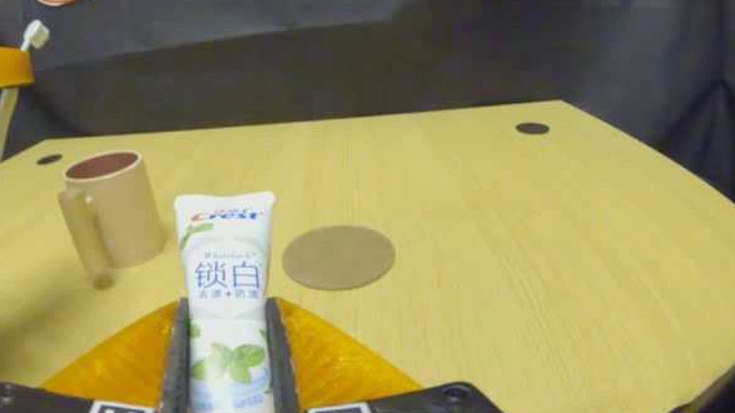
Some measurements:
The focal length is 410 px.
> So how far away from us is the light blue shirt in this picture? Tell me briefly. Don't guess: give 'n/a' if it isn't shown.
n/a
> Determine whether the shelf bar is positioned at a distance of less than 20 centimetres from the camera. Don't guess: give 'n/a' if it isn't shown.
n/a
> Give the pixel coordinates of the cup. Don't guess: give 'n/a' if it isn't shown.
(109,208)
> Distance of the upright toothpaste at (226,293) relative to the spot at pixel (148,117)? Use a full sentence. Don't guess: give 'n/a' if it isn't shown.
Going straight from the spot at pixel (148,117) to the upright toothpaste at (226,293) covers 71.1 centimetres.
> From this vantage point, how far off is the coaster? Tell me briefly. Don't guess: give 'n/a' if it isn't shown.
The scene depth at the coaster is 33.6 centimetres.
